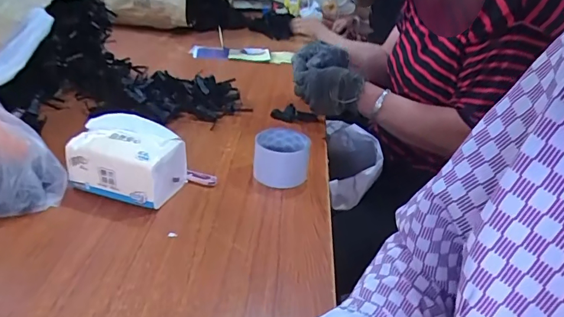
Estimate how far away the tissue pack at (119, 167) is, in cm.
59.3
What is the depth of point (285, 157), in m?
0.630
